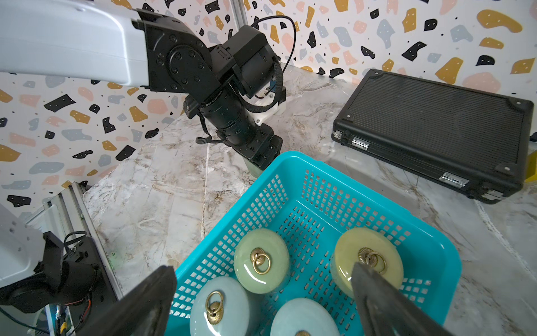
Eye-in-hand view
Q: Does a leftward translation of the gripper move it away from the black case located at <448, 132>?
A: yes
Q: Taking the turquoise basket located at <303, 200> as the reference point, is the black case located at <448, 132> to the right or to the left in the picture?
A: right
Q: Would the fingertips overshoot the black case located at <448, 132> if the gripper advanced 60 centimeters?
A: yes
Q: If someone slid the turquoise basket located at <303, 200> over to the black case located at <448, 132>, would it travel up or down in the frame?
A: up
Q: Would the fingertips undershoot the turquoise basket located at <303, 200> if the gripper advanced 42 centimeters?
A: no
